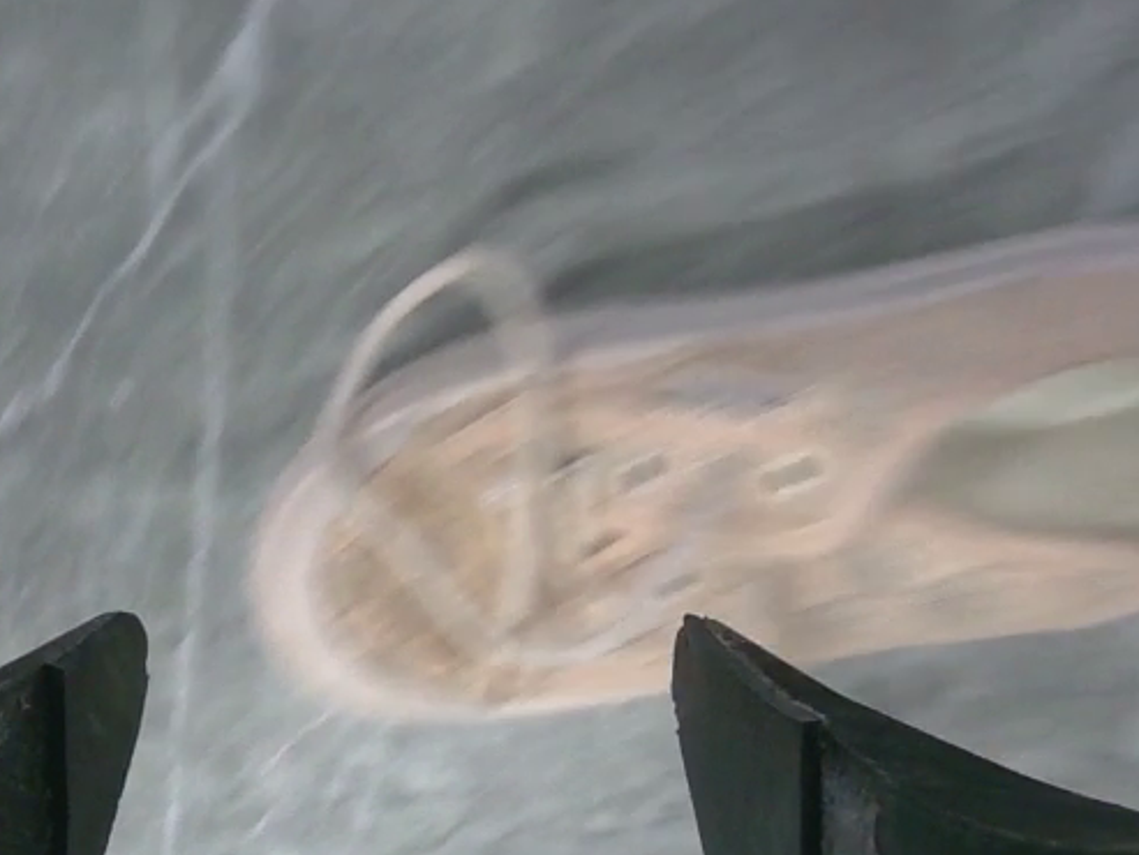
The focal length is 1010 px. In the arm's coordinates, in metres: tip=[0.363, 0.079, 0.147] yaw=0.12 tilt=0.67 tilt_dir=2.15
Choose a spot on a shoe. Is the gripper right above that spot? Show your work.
Shoe: pixel (1001, 437)
Spot straight below the gripper: (551, 492)
Gap right in the image ≈ 0.088 m
Gap up in the image ≈ 0.022 m
Image right, in the arm's axes = (cos(yaw), sin(yaw)) = (cos(0.12), sin(0.12)) = (0.993, 0.120)
Image up, in the arm's axes = (-sin(yaw), cos(yaw)) = (-0.120, 0.993)
Move = gap right · image right + gap up · image up = 0.088 · (0.993, 0.120) + 0.022 · (-0.120, 0.993) = (0.085, 0.032) m
Target = tip + move = (0.363, 0.079) + (0.085, 0.032) = (0.448, 0.111) m
Distance to move = √(0.085² + 0.032²) = 0.091 m
Lined up (within 0.02 m)? 0.091 ≥ 0.02, so no
